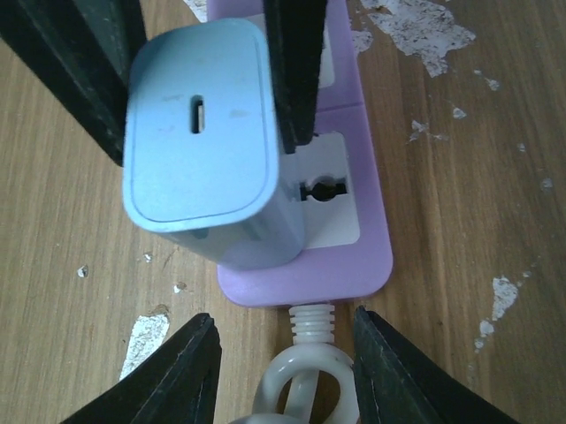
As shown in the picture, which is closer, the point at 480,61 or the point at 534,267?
the point at 534,267

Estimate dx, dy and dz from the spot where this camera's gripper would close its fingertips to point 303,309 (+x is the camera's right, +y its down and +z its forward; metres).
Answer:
(0.005, -0.005, 0.005)

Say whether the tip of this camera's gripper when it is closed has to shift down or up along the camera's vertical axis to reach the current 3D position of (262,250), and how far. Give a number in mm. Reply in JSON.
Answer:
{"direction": "up", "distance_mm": 25}

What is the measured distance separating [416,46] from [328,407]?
0.140m

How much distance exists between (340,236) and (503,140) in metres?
0.079

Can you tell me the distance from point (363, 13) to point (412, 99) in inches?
1.85

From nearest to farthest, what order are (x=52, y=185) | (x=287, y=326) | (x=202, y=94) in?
(x=202, y=94)
(x=287, y=326)
(x=52, y=185)

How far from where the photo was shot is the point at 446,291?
0.376 ft

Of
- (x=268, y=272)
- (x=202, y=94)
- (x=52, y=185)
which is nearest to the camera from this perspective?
(x=202, y=94)

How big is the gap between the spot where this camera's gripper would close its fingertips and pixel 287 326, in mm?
24

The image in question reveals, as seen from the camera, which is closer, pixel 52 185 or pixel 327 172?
pixel 327 172

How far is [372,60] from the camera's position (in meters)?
0.142

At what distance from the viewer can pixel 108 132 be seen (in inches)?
2.69

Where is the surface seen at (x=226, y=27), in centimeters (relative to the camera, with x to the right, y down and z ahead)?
(-1.1, -3.6, 6.6)

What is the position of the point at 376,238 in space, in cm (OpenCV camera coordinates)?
(2.5, 0.7, 9.2)

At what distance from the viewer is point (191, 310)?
0.412 ft

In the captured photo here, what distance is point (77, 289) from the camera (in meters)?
0.135

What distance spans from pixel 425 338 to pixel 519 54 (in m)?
0.114

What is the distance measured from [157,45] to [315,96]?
0.033 m

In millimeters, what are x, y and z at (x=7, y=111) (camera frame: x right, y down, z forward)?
(-133, -49, 165)

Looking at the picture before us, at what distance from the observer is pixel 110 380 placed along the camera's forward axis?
123 mm

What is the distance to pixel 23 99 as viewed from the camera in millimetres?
165

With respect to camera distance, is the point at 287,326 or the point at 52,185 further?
the point at 52,185

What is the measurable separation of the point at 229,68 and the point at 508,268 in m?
0.108

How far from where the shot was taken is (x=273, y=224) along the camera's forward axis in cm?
6.4

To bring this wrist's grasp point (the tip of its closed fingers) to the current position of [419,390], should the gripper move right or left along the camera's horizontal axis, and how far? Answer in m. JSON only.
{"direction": "right", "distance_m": 0.022}

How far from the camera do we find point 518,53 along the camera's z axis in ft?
0.436
